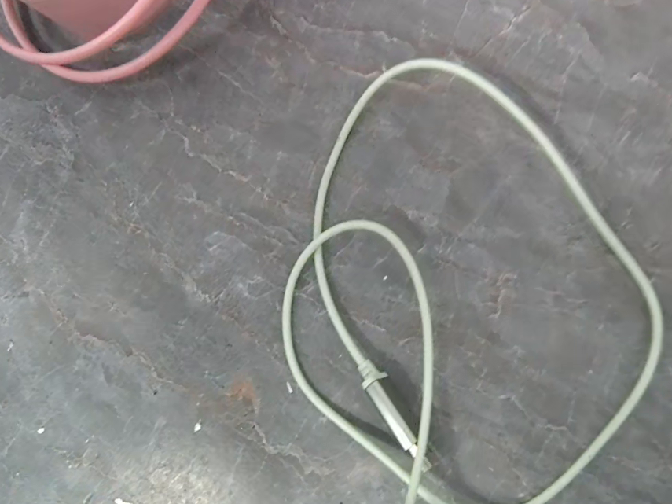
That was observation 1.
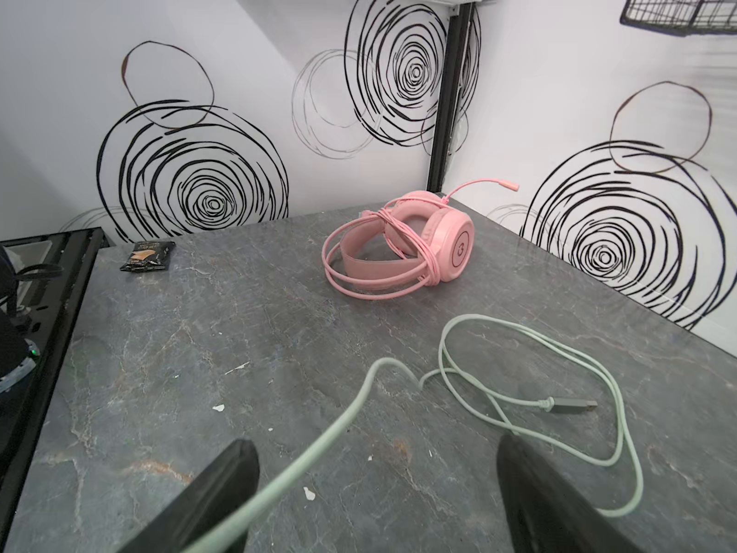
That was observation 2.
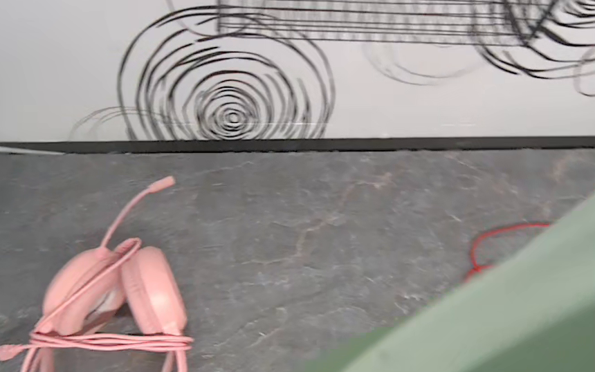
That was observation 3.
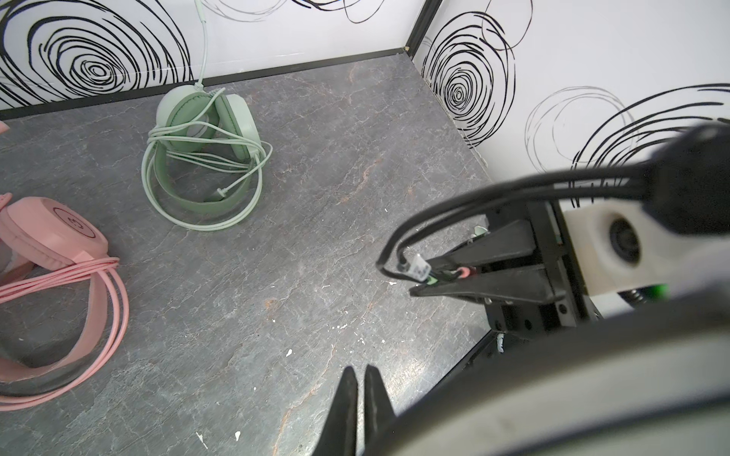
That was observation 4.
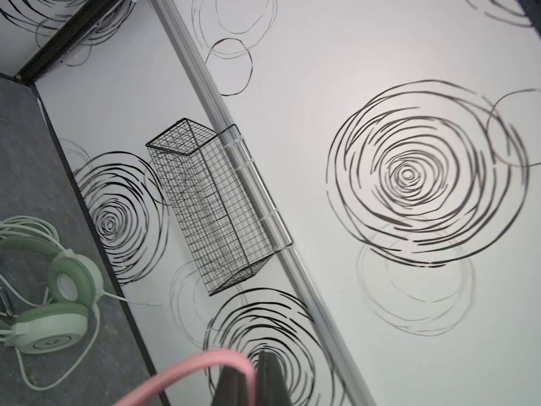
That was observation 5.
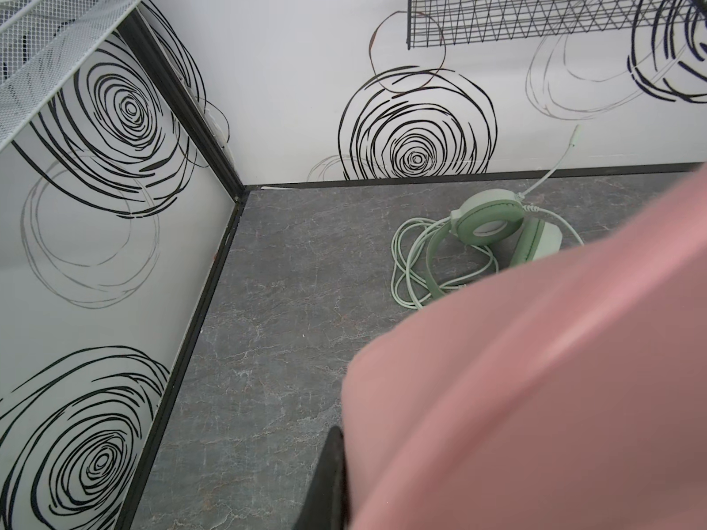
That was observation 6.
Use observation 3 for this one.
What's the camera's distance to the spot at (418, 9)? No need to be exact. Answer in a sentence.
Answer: Seen from the camera, the spot at (418, 9) lies at a depth of 614mm.
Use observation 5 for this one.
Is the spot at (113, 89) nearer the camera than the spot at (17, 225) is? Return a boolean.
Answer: false
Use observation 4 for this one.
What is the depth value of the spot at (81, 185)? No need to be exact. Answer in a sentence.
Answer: From where the picture was taken, the spot at (81, 185) is about 402mm away.
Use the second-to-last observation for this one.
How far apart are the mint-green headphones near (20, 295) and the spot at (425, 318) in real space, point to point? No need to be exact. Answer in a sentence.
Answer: The direct distance between the mint-green headphones near (20, 295) and the spot at (425, 318) works out to 721mm.
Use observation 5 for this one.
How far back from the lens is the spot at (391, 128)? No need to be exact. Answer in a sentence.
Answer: The spot at (391, 128) appears at a camera distance of 570mm.
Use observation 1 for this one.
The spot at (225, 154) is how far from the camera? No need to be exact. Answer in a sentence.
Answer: From where the picture was taken, the spot at (225, 154) is about 308mm away.
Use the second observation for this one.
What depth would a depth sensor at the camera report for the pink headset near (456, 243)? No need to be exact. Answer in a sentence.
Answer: The pink headset near (456, 243) lies at roughly 434mm from the camera.
